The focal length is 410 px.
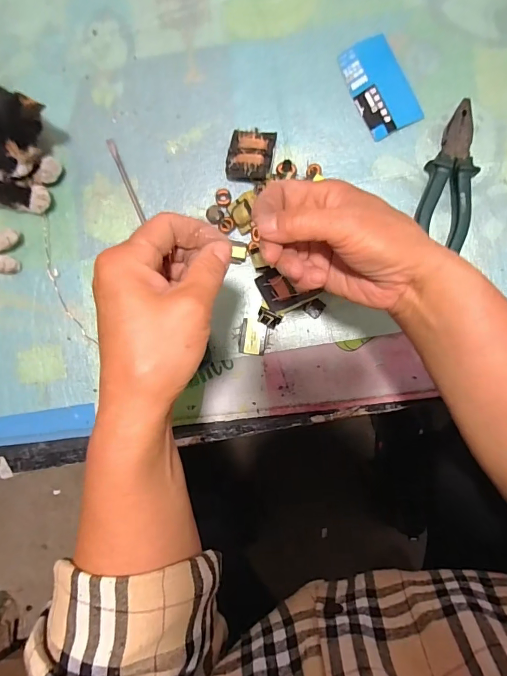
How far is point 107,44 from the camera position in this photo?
19.20 inches

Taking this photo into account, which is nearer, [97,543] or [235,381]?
[97,543]

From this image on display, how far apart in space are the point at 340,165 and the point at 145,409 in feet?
1.23

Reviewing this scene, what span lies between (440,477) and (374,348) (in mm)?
146

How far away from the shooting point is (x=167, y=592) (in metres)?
0.24

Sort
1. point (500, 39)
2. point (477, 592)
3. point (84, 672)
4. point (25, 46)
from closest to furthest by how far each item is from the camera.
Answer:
1. point (84, 672)
2. point (477, 592)
3. point (500, 39)
4. point (25, 46)

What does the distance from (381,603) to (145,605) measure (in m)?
0.16

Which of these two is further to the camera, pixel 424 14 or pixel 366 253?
pixel 424 14

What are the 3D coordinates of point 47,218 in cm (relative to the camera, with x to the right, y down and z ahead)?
(-24.7, -14.4, 49.0)

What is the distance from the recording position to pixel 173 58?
0.48 m

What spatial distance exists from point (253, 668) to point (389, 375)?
1.002ft

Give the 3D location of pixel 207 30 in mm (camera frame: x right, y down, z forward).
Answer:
(-54, -358, 475)

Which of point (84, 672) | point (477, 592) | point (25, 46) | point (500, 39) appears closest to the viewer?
point (84, 672)

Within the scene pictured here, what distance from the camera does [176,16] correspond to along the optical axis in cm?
47.9

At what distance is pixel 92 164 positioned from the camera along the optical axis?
490mm

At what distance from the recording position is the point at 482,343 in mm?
257

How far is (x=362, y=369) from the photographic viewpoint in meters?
0.46

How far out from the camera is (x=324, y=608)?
282mm

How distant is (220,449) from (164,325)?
56.8 cm

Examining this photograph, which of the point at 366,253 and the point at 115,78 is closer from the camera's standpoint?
the point at 366,253

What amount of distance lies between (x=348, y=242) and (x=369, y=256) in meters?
0.02

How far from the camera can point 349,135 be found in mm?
461

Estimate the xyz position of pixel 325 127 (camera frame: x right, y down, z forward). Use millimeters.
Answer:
(82, -240, 465)
